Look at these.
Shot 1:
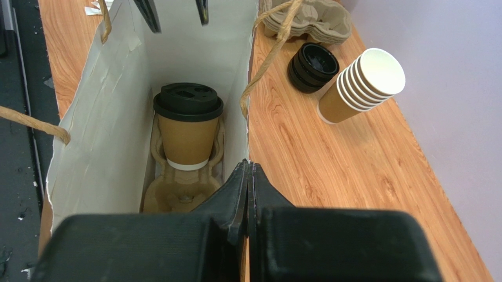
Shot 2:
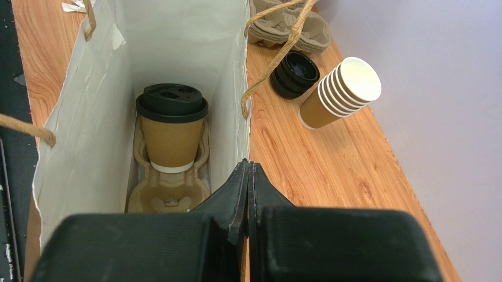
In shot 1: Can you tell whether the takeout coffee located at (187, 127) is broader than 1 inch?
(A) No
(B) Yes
(B)
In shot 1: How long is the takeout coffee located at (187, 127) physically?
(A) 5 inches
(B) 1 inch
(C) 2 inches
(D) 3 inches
(A)
